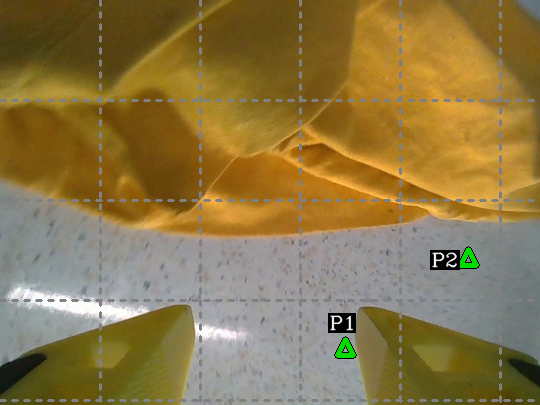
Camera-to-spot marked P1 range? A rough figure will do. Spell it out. two hundred thirty-three millimetres
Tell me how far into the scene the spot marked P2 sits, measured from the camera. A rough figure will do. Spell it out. two hundred sixty-four millimetres
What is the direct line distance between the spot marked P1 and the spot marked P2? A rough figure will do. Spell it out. one hundred twenty-six millimetres
